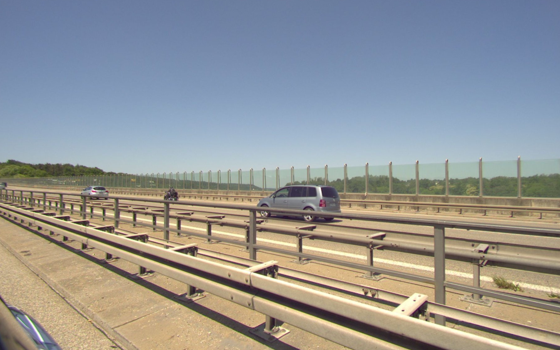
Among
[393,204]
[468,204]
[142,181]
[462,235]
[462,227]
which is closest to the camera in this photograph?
[462,235]

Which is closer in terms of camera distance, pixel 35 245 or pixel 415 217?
pixel 35 245

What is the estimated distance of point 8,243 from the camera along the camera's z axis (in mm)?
7349

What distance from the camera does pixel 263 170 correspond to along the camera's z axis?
33143 mm

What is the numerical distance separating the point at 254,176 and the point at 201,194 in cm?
994

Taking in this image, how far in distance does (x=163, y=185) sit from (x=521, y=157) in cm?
4400

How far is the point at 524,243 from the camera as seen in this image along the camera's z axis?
29.0 feet

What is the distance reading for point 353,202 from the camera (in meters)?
12.0

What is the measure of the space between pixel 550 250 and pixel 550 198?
13.2m

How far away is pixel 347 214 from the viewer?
12082 mm

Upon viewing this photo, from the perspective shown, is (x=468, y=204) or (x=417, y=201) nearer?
(x=468, y=204)

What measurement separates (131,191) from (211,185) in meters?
23.3

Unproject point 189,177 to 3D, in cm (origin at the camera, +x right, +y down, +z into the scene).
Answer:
(-1246, 30, 4305)

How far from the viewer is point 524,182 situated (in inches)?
730

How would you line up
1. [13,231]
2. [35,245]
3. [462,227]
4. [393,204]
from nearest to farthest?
1. [35,245]
2. [13,231]
3. [393,204]
4. [462,227]

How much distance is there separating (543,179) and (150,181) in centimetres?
4894

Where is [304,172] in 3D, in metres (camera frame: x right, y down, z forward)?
(2.33, -0.24, 29.39)

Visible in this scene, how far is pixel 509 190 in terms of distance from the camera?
19.0 meters

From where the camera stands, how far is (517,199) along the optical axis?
1860cm

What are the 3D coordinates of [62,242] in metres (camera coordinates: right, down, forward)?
(-5.00, 1.51, 7.14)

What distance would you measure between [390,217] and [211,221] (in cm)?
733

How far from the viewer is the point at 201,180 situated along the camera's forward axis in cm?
4140

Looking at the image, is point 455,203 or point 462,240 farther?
point 455,203
